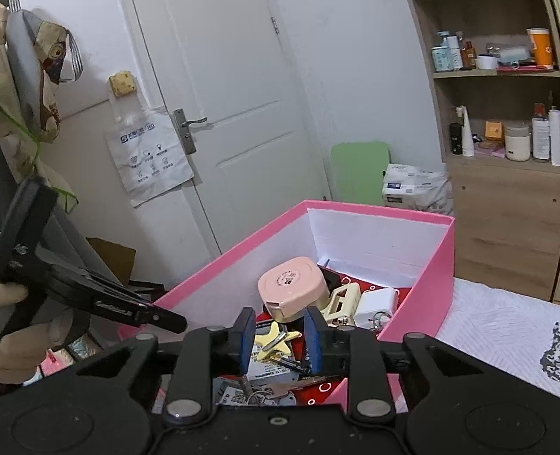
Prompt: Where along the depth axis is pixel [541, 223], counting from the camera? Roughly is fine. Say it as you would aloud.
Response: eight hundred thirty-three millimetres

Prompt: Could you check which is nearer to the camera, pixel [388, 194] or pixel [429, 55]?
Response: pixel [429, 55]

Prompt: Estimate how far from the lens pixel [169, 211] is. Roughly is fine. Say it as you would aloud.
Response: one thousand three hundred two millimetres

